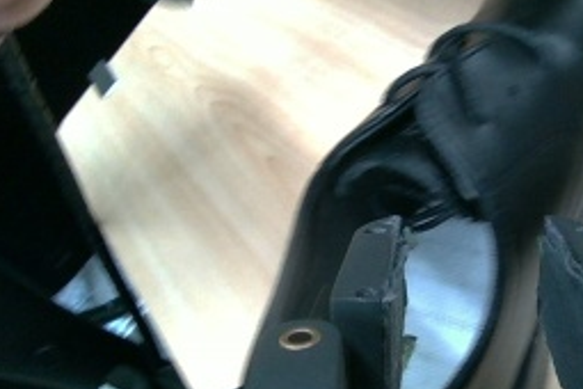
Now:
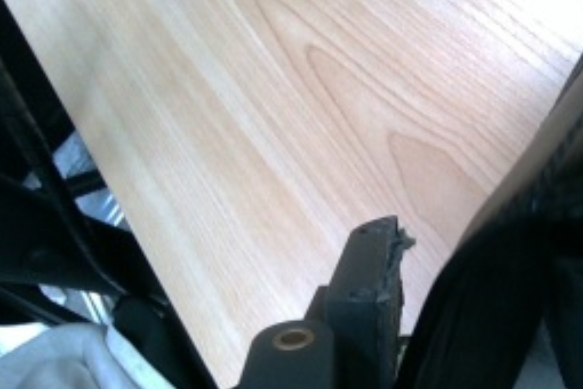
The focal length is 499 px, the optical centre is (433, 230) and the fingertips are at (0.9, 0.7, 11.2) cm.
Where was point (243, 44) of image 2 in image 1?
[226, 160]
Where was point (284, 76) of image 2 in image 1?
[253, 177]
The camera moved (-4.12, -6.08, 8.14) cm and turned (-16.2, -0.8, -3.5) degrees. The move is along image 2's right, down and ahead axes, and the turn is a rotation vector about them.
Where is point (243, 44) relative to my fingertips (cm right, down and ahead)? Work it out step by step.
Same point in image 1: (226, 160)
Lens distortion: small
Without the rotation = (226, 160) rotated by (16.2, 0.8, 3.5) degrees = (226, -7)
Disparity in y = -7 - 44 = -51 px
Pixels from centre = -7 - 230 = -237 px
Depth = (focal length · move down - pixels from centre · move ahead) / disparity = (499 · (-6.08) - (-237) · 8.14) / (-51) = (-3033.92 - (-1929.18)) / (-51) = -1104.74 / (-51) = 21.7 cm
Right of the camera = (x - centre x) · depth / focal length = (243 - 433) · 21.7 / 499 = -8.3 cm
Down from the camera = (y - centre y) · depth / focal length = (44 - 230) · 21.7 / 499 = -8.1 cm
From the fingertips = (right, down, depth) - fingertips = (-8.3, -8.1, 21.7) - (0.9, 0.7, 11.2) = (-9.2, -8.8, 10.5) cm
Between the fingers? no
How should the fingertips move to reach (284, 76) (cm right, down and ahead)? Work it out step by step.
Same point in image 1: (253, 177)
Lens distortion: small
Without the rotation = (253, 177) rotated by (16.2, 0.8, 3.5) degrees = (256, 15)
Disparity in y = 15 - 76 = -61 px
Pixels from centre = 15 - 230 = -215 px
Depth = (focal length · move down - pixels from centre · move ahead) / disparity = (499 · (-6.08) - (-215) · 8.14) / (-61) = (-3033.92 - (-1750.1)) / (-61) = -1283.82 / (-61) = 21.0 cm
Right of the camera = (x - centre x) · depth / focal length = (284 - 433) · 21.0 / 499 = -6.3 cm
Down from the camera = (y - centre y) · depth / focal length = (76 - 230) · 21.0 / 499 = -6.5 cm
From the fingertips = (right, down, depth) - fingertips = (-6.3, -6.5, 21.0) - (0.9, 0.7, 11.2) = (-7.2, -7.2, 9.8) cm
Between the fingers? no
